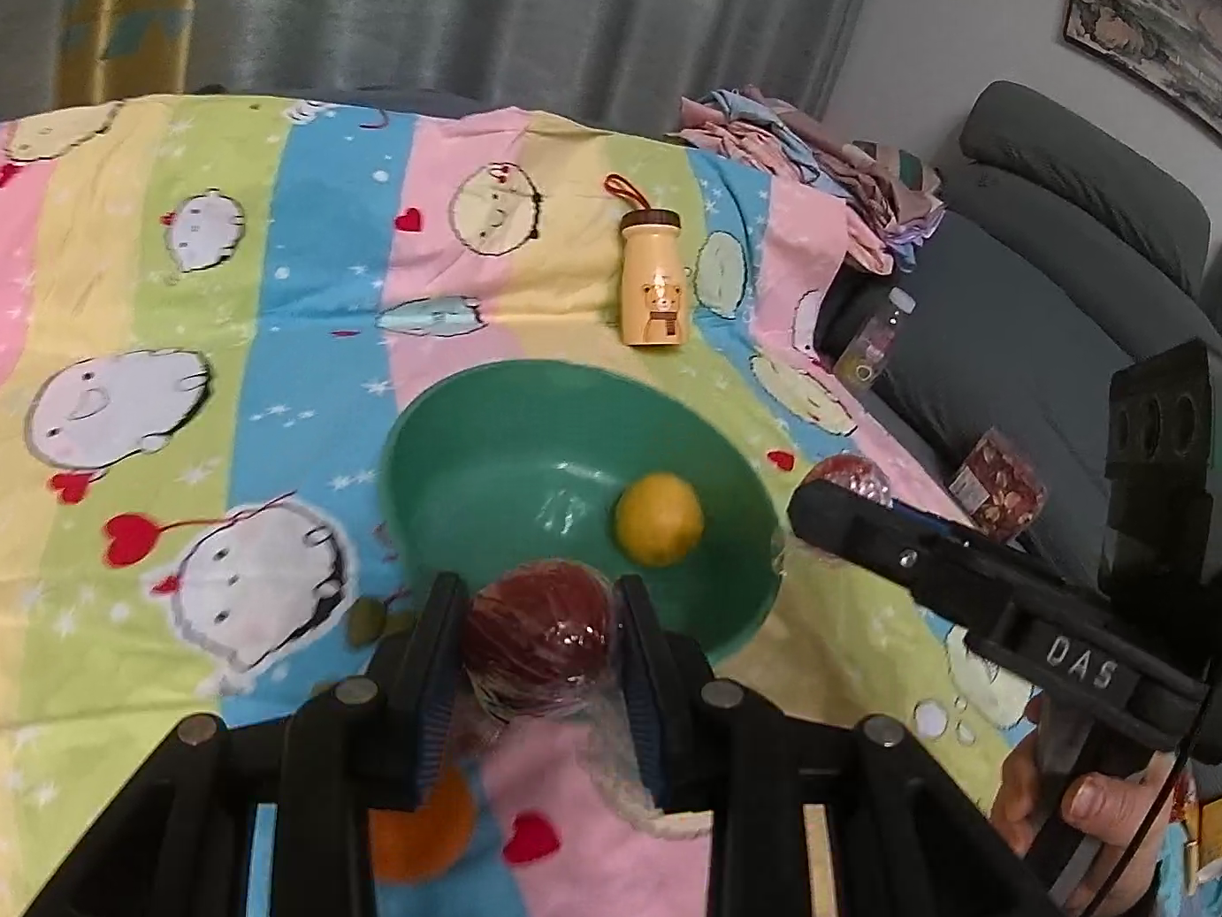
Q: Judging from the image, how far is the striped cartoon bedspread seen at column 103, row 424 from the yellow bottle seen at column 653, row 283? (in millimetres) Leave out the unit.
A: 495
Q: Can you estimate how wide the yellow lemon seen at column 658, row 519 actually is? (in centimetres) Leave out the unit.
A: 5.4
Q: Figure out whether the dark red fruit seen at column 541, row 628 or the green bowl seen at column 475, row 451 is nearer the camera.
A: dark red fruit
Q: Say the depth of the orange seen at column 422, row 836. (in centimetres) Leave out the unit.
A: 16.0
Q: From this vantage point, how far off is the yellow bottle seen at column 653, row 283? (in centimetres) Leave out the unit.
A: 50.5
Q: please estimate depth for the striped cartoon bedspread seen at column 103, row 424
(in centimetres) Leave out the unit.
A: 29.5
